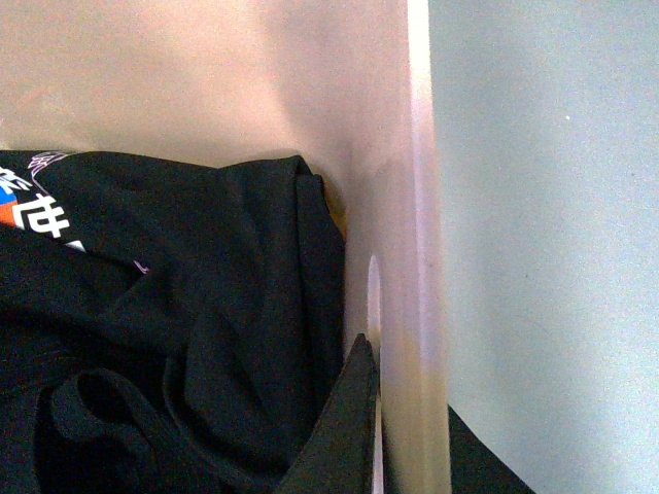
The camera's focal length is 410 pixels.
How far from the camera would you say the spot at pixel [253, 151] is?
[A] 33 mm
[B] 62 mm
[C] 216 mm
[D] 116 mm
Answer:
[C]
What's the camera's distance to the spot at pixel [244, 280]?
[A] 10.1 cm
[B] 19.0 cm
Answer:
[B]
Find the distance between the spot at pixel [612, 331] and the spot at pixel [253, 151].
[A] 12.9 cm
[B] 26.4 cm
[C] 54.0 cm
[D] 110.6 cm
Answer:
[B]
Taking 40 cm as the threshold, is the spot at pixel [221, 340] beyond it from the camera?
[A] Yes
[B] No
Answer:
[B]
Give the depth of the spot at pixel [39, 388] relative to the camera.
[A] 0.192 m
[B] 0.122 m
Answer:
[A]
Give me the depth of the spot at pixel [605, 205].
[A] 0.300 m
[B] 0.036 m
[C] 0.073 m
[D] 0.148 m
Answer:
[A]
